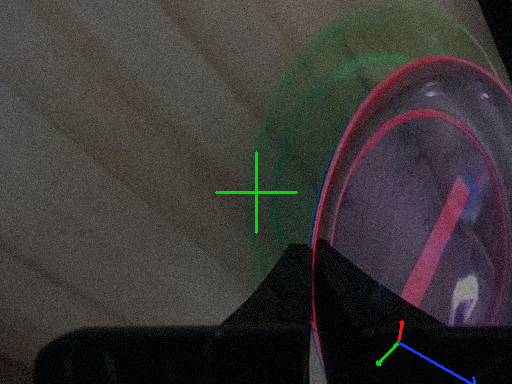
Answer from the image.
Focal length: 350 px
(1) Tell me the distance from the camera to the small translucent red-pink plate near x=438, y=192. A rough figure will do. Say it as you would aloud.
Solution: Five inches.
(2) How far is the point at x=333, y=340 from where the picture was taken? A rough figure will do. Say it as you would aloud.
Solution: Three inches.
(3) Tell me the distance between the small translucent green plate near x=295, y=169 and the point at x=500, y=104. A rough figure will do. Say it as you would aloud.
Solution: Four inches.
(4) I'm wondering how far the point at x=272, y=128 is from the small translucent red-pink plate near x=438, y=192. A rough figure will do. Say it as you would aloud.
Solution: Three inches.
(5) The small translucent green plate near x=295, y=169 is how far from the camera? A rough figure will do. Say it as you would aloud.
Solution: Six inches.
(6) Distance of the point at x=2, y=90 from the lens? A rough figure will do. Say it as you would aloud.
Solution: Four inches.
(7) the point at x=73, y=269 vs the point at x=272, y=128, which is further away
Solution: The point at x=272, y=128.
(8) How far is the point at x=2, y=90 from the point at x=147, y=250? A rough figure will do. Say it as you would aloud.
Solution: Three inches.
